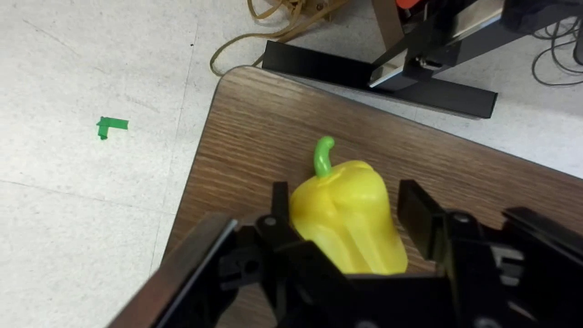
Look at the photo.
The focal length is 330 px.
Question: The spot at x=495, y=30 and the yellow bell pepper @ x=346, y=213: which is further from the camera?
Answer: spot at x=495, y=30

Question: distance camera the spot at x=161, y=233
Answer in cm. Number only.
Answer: 86.2

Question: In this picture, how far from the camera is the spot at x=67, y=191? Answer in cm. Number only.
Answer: 84.7

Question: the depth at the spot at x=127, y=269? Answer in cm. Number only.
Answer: 86.5

